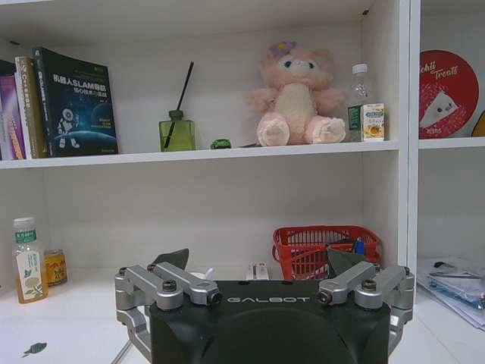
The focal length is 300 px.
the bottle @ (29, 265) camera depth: 71 cm.
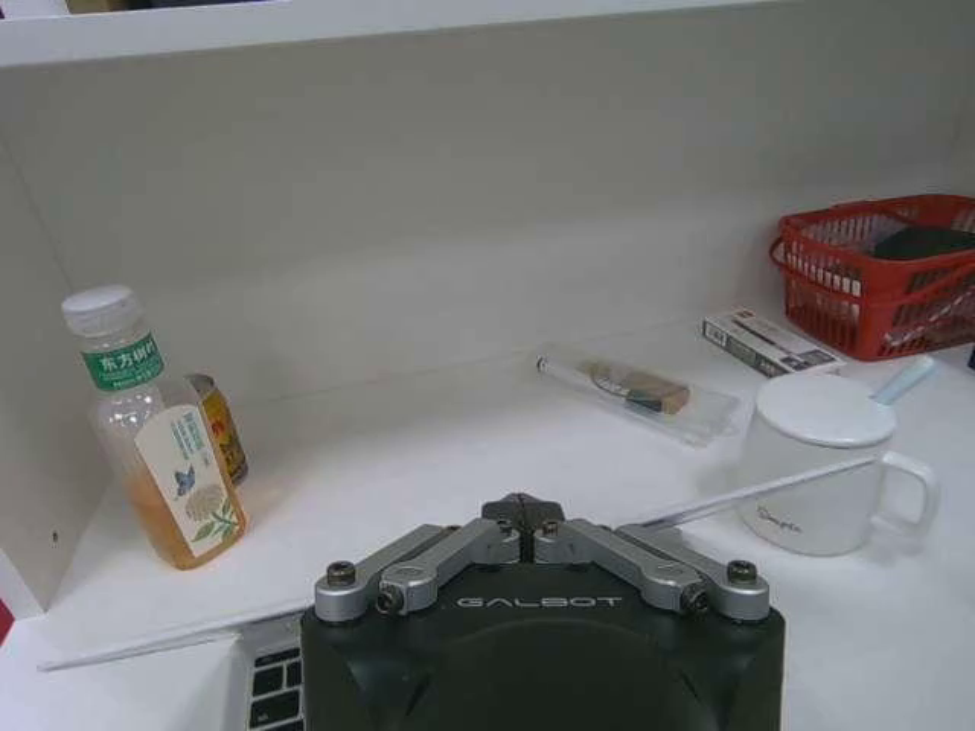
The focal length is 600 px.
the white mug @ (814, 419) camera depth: 38 cm.
